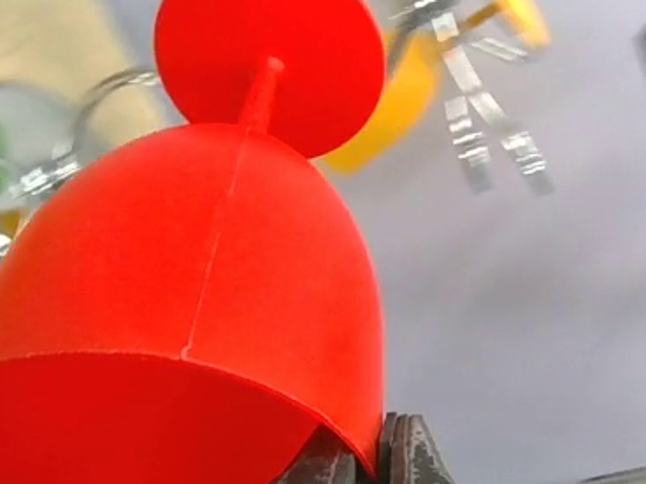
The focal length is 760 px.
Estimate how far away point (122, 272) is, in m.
0.110
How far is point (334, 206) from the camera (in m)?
0.146
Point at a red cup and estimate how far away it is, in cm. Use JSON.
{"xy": [164, 346], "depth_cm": 10.0}
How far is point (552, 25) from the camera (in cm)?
62.0
